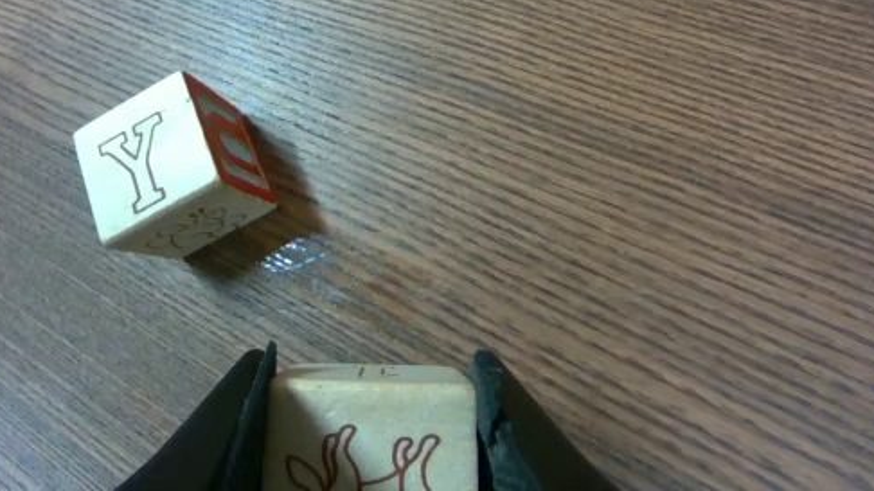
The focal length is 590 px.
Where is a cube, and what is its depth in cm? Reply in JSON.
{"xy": [177, 186], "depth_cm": 12.2}
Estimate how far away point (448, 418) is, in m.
0.08
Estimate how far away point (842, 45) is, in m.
0.12
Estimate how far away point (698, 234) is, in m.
0.12
